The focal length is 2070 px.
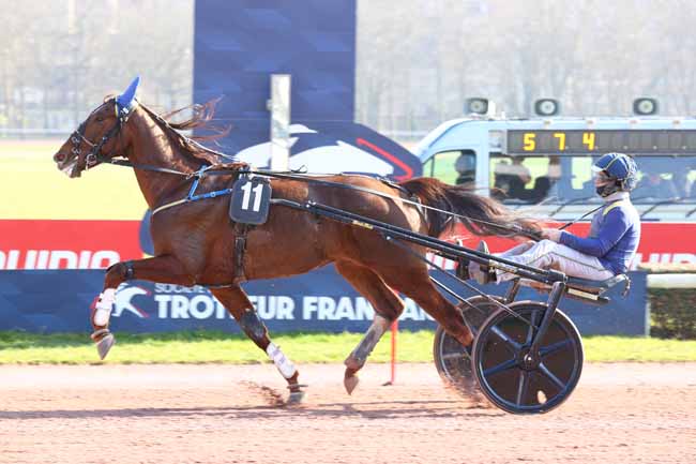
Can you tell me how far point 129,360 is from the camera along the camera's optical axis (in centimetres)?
1803

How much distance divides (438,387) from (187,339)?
4.41 metres

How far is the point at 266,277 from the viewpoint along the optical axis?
14312 millimetres

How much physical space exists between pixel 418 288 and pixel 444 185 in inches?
46.2

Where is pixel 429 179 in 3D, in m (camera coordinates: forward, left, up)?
(15.12, -0.60, 0.38)

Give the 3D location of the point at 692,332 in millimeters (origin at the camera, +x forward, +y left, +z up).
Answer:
(21062, -3511, -1027)

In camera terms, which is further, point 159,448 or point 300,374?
point 300,374

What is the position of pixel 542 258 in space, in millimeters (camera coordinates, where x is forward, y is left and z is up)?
(13594, -1279, -176)

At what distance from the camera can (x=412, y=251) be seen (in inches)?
556

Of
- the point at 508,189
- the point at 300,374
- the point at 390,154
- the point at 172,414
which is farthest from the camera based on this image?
the point at 508,189

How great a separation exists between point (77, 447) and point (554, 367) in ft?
11.5

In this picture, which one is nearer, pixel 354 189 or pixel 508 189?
pixel 354 189

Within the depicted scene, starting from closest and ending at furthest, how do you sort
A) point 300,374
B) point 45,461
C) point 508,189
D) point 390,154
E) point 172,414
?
point 45,461
point 172,414
point 300,374
point 390,154
point 508,189

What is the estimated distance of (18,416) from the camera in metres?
13.4

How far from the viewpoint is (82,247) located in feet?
69.0

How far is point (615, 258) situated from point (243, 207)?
98.0 inches

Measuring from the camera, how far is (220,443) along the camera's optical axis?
466 inches

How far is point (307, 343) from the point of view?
19656 millimetres

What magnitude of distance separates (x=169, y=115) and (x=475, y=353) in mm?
3283

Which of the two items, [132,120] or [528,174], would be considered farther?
[528,174]

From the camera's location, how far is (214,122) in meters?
22.0

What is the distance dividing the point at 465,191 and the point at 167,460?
462 cm

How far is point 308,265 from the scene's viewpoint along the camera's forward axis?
1433 cm
